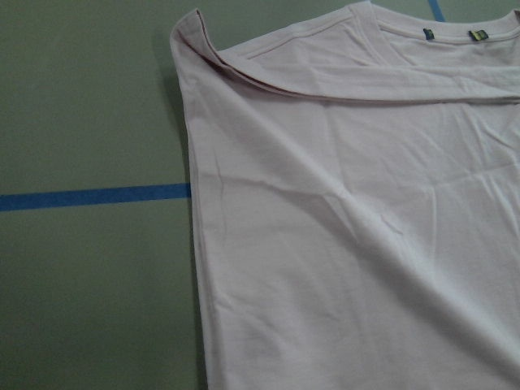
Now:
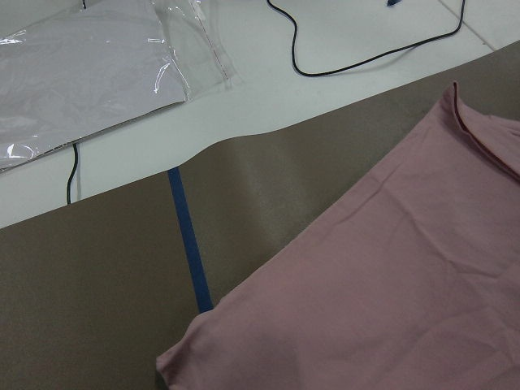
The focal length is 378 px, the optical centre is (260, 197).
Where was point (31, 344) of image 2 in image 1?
out of view
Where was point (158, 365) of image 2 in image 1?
out of view
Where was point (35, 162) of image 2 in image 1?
out of view
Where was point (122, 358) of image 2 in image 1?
out of view
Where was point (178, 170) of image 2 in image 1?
out of view
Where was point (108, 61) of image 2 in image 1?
out of view
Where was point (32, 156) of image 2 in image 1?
out of view
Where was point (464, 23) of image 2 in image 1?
out of view
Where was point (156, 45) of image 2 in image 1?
out of view
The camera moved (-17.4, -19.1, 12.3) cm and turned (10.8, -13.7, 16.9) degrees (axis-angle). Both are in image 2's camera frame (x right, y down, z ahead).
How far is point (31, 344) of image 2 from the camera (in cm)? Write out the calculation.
Same point in image 1: out of view, so can't triangulate
Estimated depth: about 26.6 cm
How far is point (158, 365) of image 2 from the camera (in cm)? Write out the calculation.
Same point in image 1: out of view, so can't triangulate
Estimated depth: about 24.5 cm
